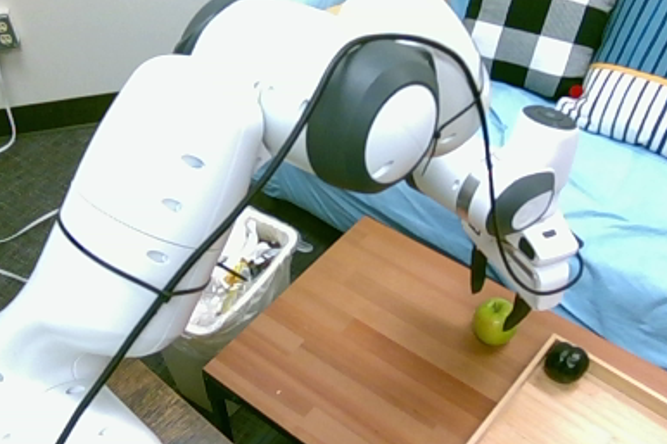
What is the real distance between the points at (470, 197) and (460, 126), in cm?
21.5
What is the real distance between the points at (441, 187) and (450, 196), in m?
0.016
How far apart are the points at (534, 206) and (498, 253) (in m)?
0.176
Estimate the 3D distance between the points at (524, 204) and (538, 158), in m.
0.062
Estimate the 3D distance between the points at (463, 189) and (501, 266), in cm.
21.1
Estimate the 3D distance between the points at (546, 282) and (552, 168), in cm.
15.8
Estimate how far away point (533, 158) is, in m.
0.811
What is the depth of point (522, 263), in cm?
94.1
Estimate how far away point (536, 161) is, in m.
0.813
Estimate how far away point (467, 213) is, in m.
0.833
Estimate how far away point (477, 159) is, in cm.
82.3
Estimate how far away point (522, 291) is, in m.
0.950
